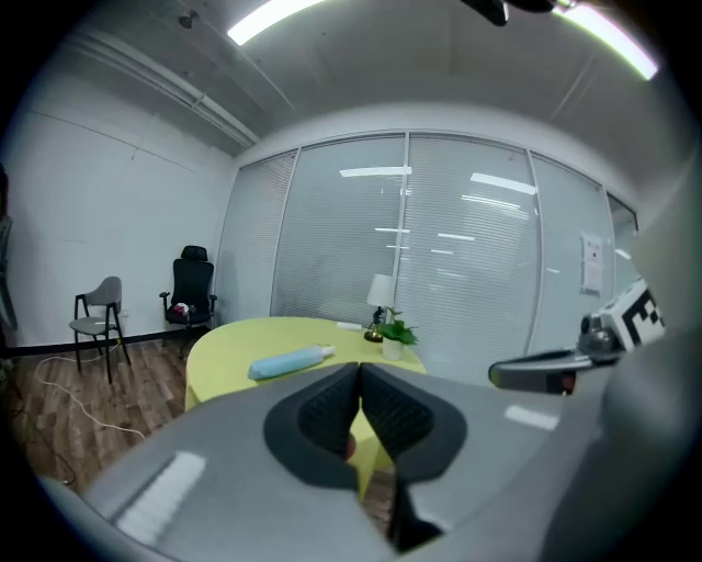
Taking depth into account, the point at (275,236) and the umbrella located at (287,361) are 1330 millimeters apart.
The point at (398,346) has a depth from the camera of 660 millimeters.
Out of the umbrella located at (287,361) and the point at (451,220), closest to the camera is the umbrella located at (287,361).
